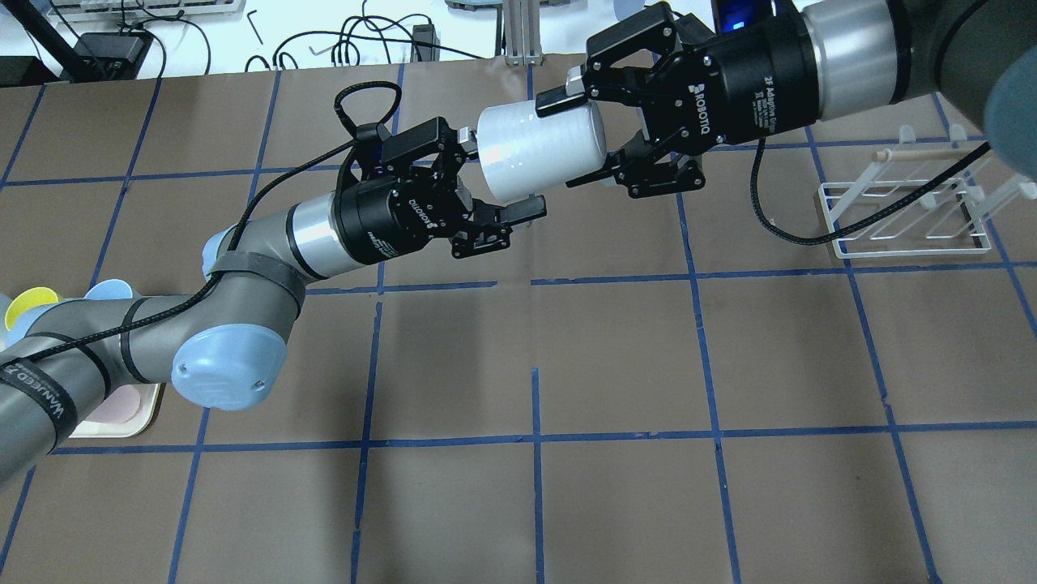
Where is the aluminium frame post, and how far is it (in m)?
(522, 18), 0.974 m
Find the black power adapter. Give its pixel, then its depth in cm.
(426, 33), 121.2 cm
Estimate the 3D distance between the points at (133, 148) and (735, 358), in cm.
110.7
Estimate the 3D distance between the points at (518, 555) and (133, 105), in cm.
108.0
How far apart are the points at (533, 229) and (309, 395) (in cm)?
42.5
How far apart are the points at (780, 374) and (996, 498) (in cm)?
29.3
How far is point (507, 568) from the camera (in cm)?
71.8
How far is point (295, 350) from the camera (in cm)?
86.2
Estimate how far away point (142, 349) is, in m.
0.455
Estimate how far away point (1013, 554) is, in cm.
69.7
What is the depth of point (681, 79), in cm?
37.9
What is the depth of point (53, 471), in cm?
80.3
